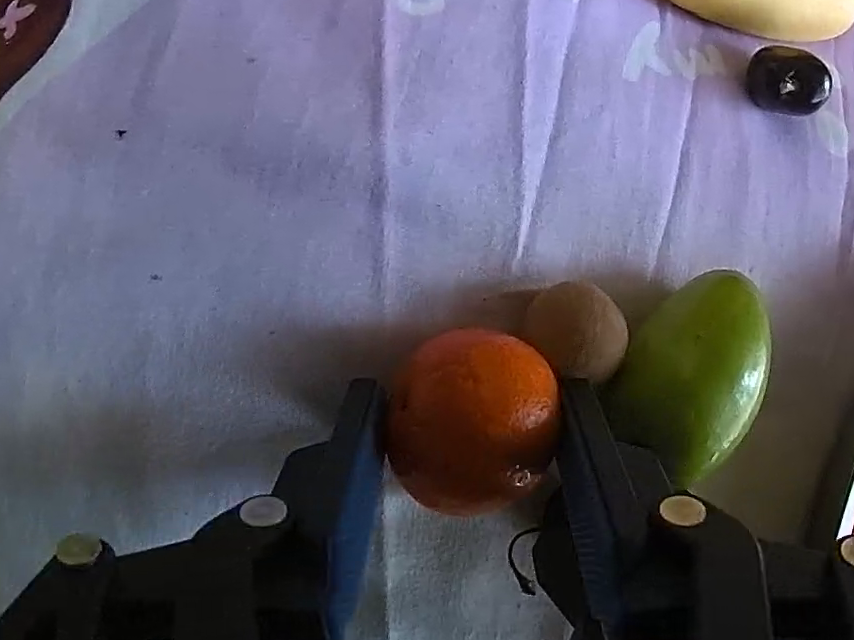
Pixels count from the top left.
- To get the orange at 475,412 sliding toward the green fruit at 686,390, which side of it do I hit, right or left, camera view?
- Left.
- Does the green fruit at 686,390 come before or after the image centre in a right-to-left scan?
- Before.
